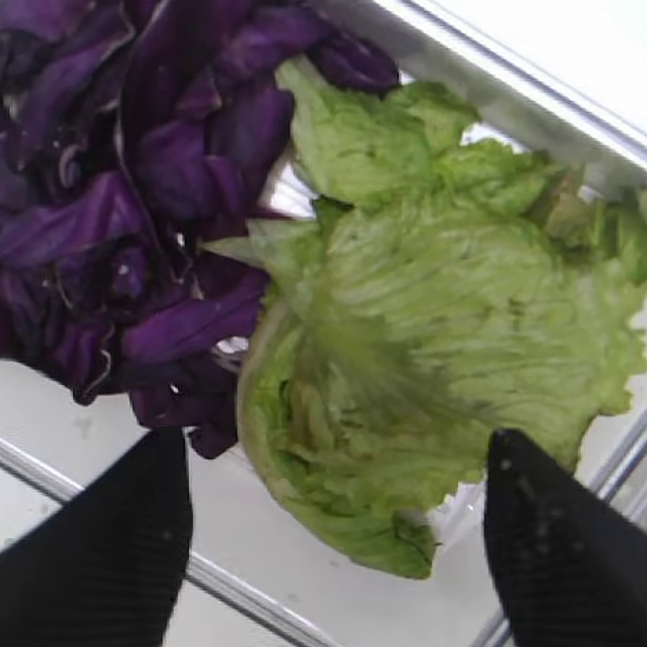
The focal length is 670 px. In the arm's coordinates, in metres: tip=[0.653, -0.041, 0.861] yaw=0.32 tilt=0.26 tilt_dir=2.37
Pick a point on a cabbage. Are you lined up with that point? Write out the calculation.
Cabbage: pixel (87, 192)
Spot straight below the gripper: (357, 408)
Gap right in the image ≈ -0.071 m
Gap up in the image ≈ 0.050 m
Image right, in the arm's axes = (cos(yaw), sin(yaw)) = (cos(0.32), sin(0.32)) = (0.949, 0.315)
Image up, in the arm's axes = (-sin(yaw), cos(yaw)) = (-0.315, 0.949)
Move = gap right * image right + gap up * image up = -0.071 * (0.949, 0.315) + 0.050 * (-0.315, 0.949) = (-0.083, 0.025) m
Goal = tip + move = (0.653, -0.041) + (-0.083, 0.025) = (0.570, -0.016) m
Distance to move = sqrt((-0.083)^2 + 0.025^2) = 0.087 m
Lined up (within 0.02 m)? 0.087 >= 0.02, so no
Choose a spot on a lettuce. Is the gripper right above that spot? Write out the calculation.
Lettuce: pixel (446, 344)
Spot straight below the gripper: (357, 408)
Gap right in the image ≈ 0.021 m
Gap up in the image ≈ 0.017 m
Image right, in the arm's axes = (cos(yaw), sin(yaw)) = (cos(0.32), sin(0.32)) = (0.949, 0.315)
Image up, in the arm's axes = (-sin(yaw), cos(yaw)) = (-0.315, 0.949)
Move = gap right * image right + gap up * image up = 0.021 * (0.949, 0.315) + 0.017 * (-0.315, 0.949) = (0.015, 0.023) m
Goal = tip + move = (0.653, -0.041) + (0.015, 0.023) = (0.668, -0.018) m
Distance to move = sqrt(0.015^2 + 0.023^2) = 0.027 m
Lined up (within 0.02 m)? 0.027 >= 0.02, so no
